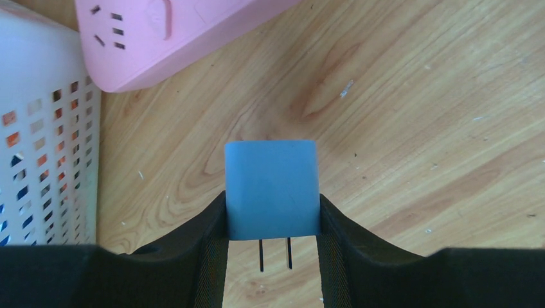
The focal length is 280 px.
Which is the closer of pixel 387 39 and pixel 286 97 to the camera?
pixel 387 39

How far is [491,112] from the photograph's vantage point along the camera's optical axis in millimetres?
133

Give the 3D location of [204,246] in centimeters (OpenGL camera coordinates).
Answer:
(-1.9, -2.3, -7.1)

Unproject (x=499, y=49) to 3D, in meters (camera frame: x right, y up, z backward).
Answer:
(0.098, 0.047, -0.121)

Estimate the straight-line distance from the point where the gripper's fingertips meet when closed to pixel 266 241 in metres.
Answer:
0.077

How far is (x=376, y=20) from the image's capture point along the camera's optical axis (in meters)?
0.128

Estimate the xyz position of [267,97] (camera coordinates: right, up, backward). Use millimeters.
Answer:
(-6, 34, -159)

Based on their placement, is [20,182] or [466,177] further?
[466,177]

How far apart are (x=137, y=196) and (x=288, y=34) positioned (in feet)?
0.571

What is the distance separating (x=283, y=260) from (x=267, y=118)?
0.116m

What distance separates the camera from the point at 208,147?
186mm

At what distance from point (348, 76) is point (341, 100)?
0.52 inches

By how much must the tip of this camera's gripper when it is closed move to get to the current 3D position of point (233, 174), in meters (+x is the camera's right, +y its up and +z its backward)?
(-0.017, 0.011, 0.034)

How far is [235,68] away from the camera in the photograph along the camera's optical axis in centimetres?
15.6

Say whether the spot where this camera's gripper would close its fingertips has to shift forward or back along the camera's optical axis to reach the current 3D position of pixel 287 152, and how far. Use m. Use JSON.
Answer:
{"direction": "back", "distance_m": 0.032}

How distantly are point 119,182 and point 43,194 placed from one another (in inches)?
2.92

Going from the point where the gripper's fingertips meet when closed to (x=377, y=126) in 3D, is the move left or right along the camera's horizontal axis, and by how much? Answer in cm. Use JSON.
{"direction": "right", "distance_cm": 5.5}

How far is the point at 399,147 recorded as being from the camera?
0.500 feet

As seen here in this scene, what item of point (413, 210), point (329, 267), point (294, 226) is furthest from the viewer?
point (413, 210)

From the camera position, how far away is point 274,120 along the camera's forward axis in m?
0.165

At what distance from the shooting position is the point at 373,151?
158 millimetres

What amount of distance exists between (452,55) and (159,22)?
5.14 inches

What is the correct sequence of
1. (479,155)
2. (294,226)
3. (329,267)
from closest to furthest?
(329,267), (294,226), (479,155)

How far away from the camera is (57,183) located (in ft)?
0.523

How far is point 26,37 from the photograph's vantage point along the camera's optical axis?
4.97 inches

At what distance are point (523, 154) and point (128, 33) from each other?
0.200 metres

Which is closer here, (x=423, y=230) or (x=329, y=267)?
(x=329, y=267)
